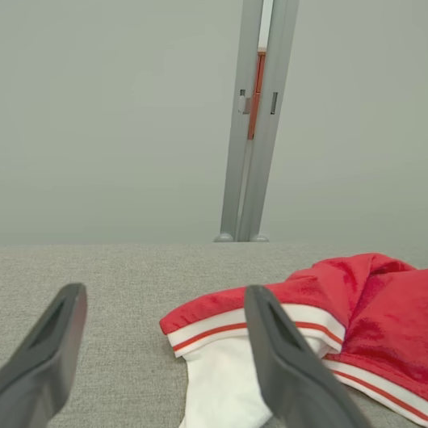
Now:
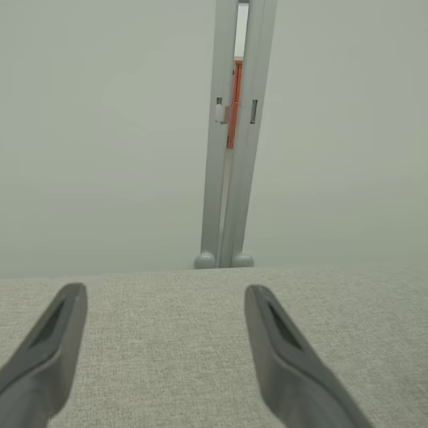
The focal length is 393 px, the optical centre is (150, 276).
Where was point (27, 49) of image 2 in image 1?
[69, 43]
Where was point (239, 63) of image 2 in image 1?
[262, 54]
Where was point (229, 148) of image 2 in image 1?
[250, 138]
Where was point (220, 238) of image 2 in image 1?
[238, 222]
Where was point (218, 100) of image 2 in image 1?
[241, 92]
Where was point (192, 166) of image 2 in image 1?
[215, 153]
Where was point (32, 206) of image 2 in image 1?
[68, 186]
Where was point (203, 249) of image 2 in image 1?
[222, 230]
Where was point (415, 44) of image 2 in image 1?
[427, 42]
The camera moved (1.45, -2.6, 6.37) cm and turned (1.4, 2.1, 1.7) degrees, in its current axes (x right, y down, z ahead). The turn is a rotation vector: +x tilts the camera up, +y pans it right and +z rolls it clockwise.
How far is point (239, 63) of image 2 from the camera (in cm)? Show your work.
In image 1: (262, 54)
Lens distortion: small
Corrected for the turn = (262, 54) rotated by (-1.4, -2.1, -1.7) degrees = (239, 66)
Shift in y = 66 - 63 = 3 px, too small to triangulate
Depth ≈ 56.8 cm
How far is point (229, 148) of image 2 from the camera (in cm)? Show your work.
In image 1: (250, 138)
Lens distortion: small
Corrected for the turn = (250, 138) rotated by (-1.4, -2.1, -1.7) degrees = (230, 147)
Shift in x = 230 - 229 = 1 px, too small to triangulate
Depth ≈ 62.9 cm
